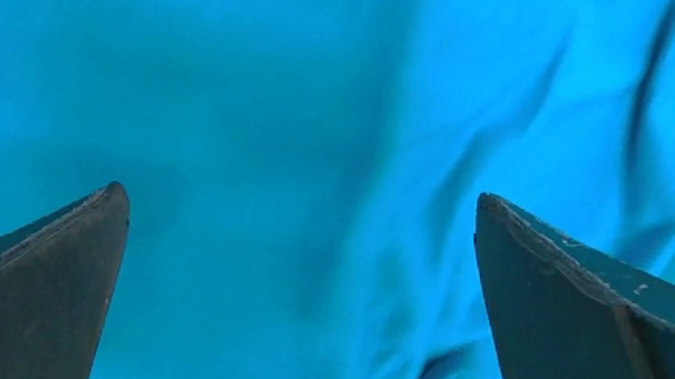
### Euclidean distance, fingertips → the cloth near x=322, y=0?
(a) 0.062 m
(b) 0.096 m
(b)

